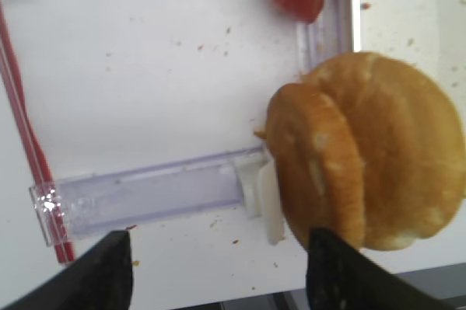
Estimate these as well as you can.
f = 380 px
How far are the tips of the gripper jaws from the thin tan crust located at 311,144? -> 0.059m
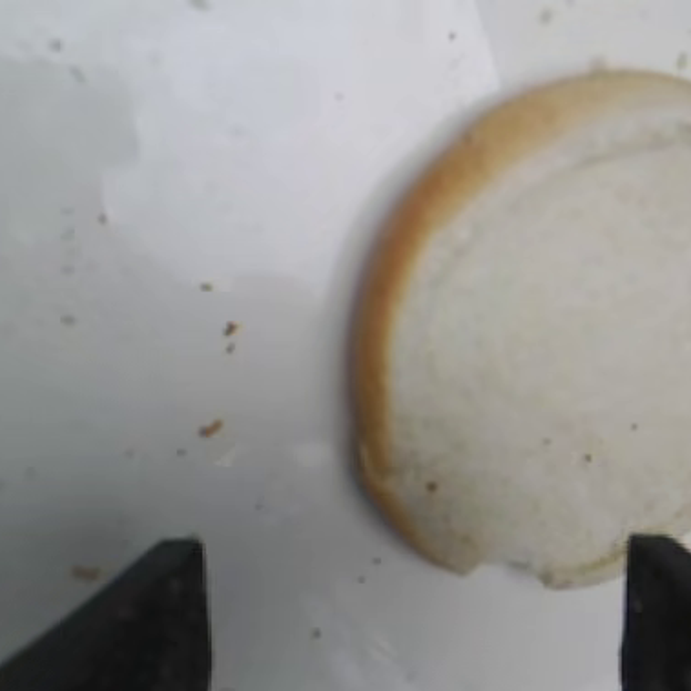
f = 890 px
How far are the tips of the gripper jaws from the thin tan crust located at 538,117? -> 0.080m
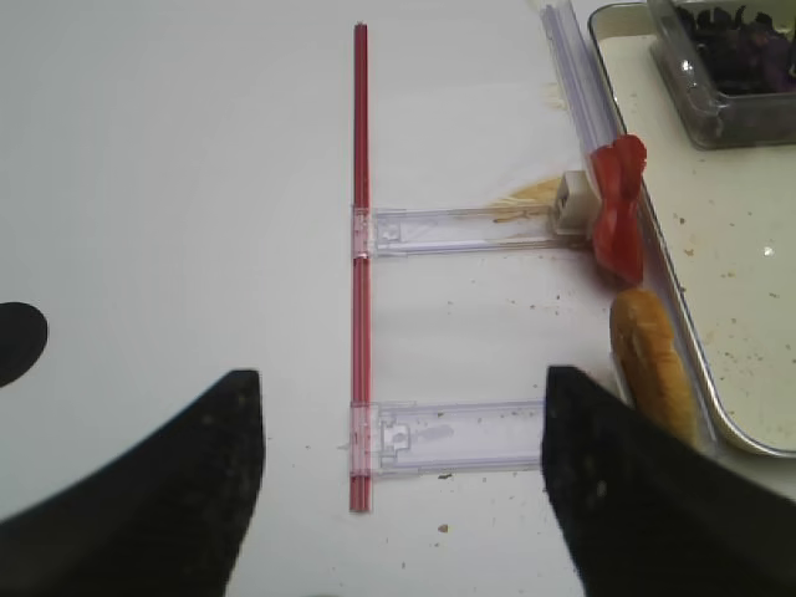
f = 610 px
How far are the tips of the gripper jaws from the thin tan crust located at 642,336? -> 0.176m
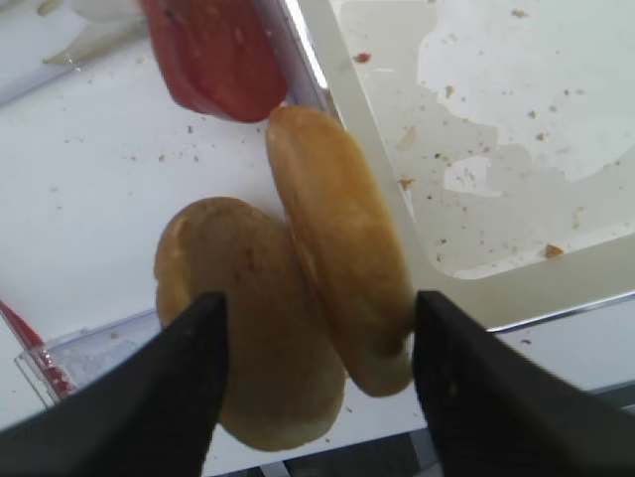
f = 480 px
How far are the tips of the gripper jaws from the red slice located at 216,60? -> 0.078m
